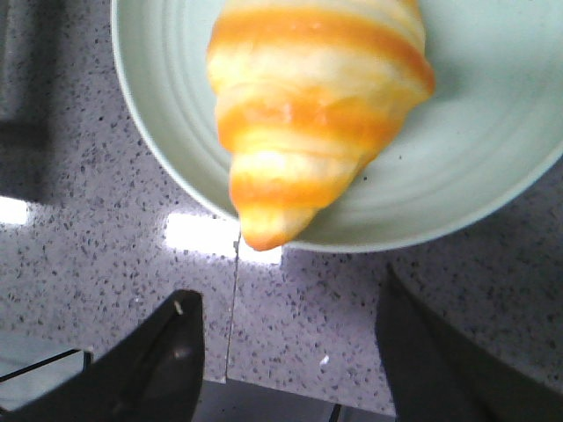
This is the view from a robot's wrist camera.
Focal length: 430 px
Find the gripper displacement, left-right and up-down in the camera view, that aligns it with the bread near [318, 81]. Give it in inches. 0.4in to the right and 2.3in up
gripper pushed 2.1in where it points... still short of the pale green plate near [479, 142]? (Y/N) Y
For alignment with the pale green plate near [479, 142], is a rightward move of the end effector required? (Y/N) Y
Please estimate how far the bread near [318, 81] lies ahead of the gripper tips along its pointing axis. Give it in inches. approximately 1.7in
